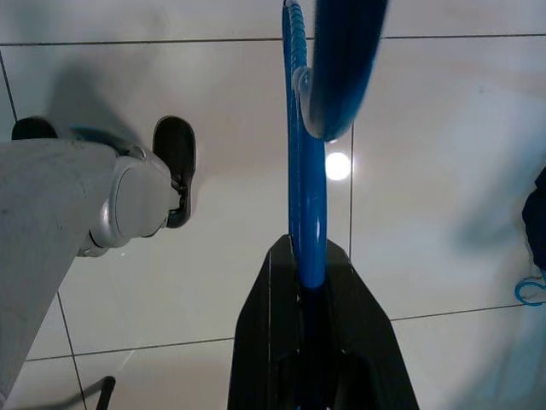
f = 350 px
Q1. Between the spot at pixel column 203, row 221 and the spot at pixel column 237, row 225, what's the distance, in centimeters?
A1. 6.2 cm.

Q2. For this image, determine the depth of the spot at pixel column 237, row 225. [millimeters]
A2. 637 mm.

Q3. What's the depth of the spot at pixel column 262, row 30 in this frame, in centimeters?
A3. 56.1 cm.

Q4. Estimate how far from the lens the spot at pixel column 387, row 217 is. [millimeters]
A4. 666 mm.

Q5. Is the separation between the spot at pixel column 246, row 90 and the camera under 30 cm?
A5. No.

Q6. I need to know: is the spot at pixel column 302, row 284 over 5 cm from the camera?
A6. Yes.

